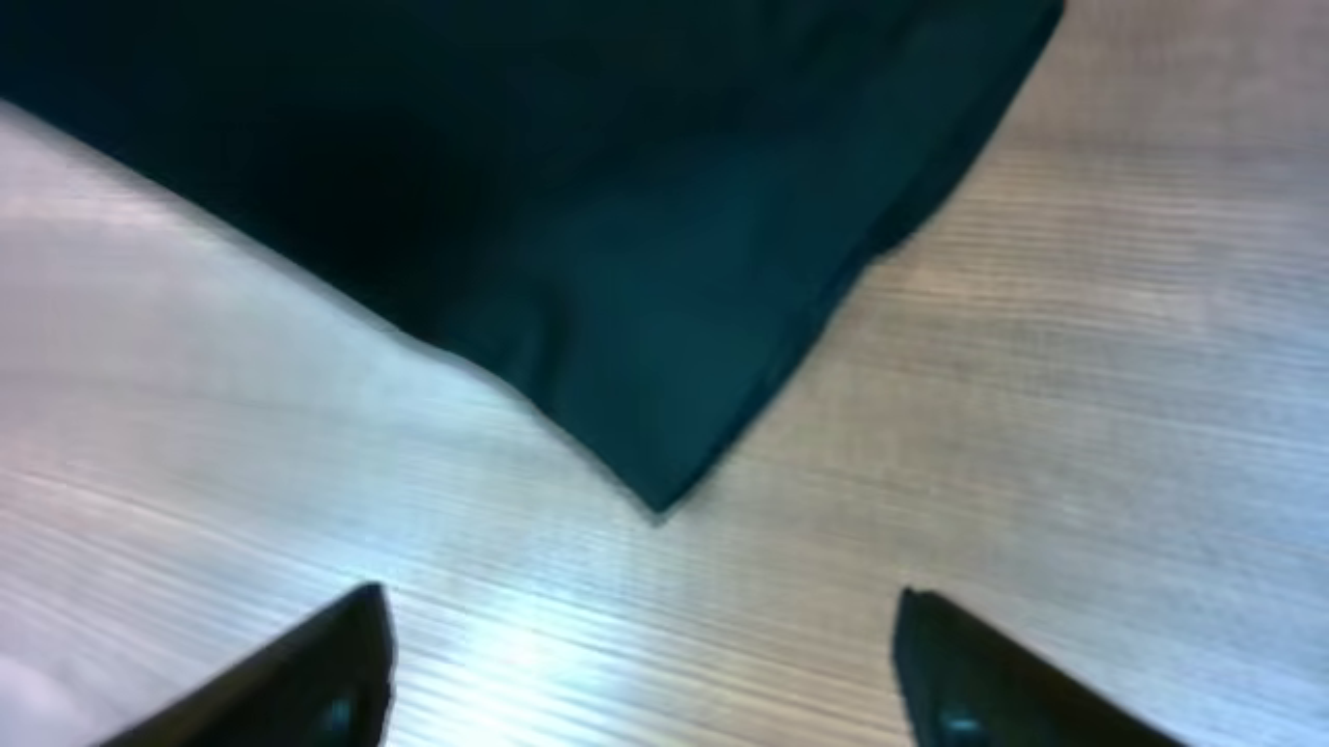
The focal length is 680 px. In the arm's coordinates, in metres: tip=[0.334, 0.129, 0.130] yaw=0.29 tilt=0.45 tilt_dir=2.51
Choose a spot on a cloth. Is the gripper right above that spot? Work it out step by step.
Cloth: pixel (597, 183)
Where the gripper would land: (777, 445)
Error right in the image ≈ -0.066 m
Error up in the image ≈ 0.092 m
Image right, in the arm's axes = (cos(yaw), sin(yaw)) = (cos(0.29), sin(0.29)) = (0.958, 0.286)
Image up, in the arm's axes = (-sin(yaw), cos(yaw)) = (-0.286, 0.958)
Move = error right · image right + error up · image up = -0.066 · (0.958, 0.286) + 0.092 · (-0.286, 0.958) = (-0.090, 0.069) m
New position = tip + move = (0.334, 0.129) + (-0.090, 0.069) = (0.244, 0.198) m
Distance to move = √((-0.090)² + 0.069²) = 0.113 m
Lined up (within 0.02 m)? 0.113 ≥ 0.02, so no
